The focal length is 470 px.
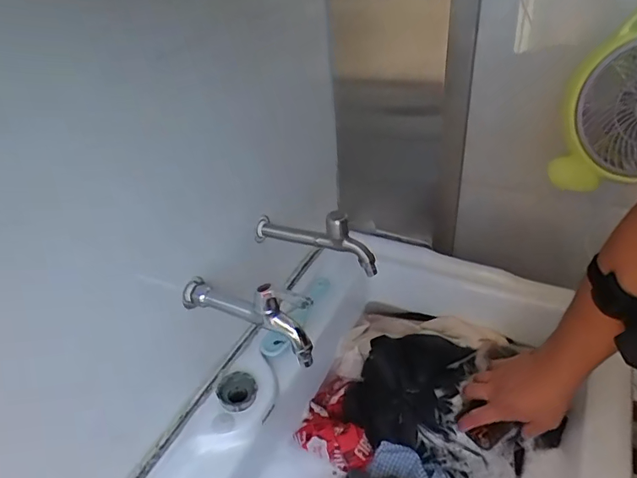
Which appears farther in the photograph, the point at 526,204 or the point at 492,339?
the point at 526,204

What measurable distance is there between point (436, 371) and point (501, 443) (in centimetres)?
14.3

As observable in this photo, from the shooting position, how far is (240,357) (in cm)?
68.6

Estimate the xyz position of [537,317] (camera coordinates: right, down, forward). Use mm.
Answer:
(365, 130, 788)

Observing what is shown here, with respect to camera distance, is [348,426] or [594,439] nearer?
[594,439]

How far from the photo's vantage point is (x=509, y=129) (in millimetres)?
981

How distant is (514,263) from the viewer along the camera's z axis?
105.7cm

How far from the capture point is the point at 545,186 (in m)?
1.029

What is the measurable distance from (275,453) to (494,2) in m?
0.827

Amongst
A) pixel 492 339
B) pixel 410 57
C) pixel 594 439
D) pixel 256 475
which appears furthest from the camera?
pixel 410 57

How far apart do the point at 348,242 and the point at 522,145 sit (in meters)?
0.590

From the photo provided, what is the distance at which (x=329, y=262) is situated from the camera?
838 millimetres

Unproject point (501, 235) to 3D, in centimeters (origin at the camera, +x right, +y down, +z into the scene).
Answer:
(40.6, -0.8, 105.0)

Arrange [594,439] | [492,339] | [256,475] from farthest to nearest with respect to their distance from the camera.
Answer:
[492,339]
[256,475]
[594,439]

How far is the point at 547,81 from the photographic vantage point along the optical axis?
0.955m

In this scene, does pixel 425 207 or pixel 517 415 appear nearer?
pixel 517 415

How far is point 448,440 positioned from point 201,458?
0.342 metres

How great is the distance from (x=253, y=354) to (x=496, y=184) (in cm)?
64.9

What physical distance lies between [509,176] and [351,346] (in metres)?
0.515

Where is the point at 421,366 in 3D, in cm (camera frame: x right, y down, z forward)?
(16.7, 20.7, 76.4)

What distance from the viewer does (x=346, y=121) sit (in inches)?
35.99

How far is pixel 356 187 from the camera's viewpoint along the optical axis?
0.969 meters

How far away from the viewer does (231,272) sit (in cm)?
68.3
